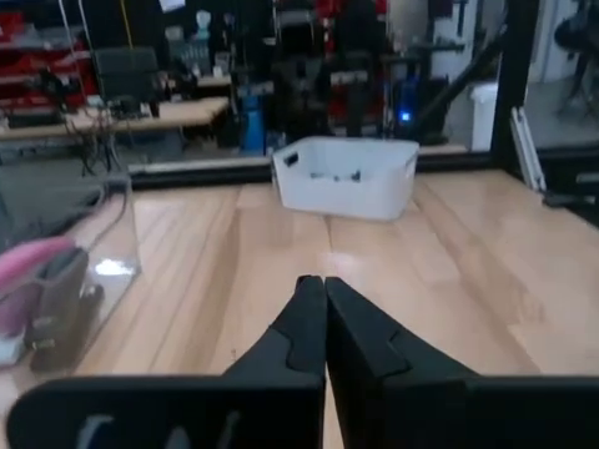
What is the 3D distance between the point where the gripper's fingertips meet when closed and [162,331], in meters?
0.30

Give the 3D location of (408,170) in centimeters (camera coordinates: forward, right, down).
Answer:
(56.0, 15.0, -7.5)

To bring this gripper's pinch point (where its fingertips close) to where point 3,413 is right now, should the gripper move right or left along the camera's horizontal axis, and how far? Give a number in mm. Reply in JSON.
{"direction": "left", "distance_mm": 226}

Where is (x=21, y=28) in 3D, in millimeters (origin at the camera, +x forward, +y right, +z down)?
(3728, -2626, -1859)

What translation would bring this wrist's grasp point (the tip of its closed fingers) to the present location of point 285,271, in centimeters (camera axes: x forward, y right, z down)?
(35.0, -2.4, 3.3)

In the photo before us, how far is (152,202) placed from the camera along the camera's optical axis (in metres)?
0.69

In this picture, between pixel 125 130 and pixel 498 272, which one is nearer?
pixel 498 272

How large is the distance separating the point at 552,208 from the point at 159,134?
215.9 centimetres

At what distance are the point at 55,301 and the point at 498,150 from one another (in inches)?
28.65

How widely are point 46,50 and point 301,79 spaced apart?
4346mm

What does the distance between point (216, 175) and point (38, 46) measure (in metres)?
4.14

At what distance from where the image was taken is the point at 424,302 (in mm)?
392

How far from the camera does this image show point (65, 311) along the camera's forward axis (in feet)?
1.16

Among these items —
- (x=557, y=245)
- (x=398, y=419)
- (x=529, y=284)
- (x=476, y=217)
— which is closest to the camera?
(x=398, y=419)

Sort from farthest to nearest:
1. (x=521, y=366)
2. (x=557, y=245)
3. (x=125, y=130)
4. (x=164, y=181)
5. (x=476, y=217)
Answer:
1. (x=125, y=130)
2. (x=164, y=181)
3. (x=476, y=217)
4. (x=557, y=245)
5. (x=521, y=366)

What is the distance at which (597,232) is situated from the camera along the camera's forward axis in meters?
0.50

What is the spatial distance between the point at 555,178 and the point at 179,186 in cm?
69.9

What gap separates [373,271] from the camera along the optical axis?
45.0 centimetres

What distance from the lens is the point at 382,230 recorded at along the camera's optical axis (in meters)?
0.54

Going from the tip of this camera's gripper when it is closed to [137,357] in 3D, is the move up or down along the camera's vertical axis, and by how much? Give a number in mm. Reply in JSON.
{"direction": "down", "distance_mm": 93}

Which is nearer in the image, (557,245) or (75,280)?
(75,280)

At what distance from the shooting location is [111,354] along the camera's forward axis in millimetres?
344

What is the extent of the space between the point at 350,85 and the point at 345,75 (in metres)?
0.01

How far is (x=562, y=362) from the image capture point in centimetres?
31.2

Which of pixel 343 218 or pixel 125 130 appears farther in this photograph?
pixel 125 130

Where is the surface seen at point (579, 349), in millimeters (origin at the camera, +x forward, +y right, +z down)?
(324, 223, 100)

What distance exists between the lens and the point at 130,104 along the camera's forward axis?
214.2 cm
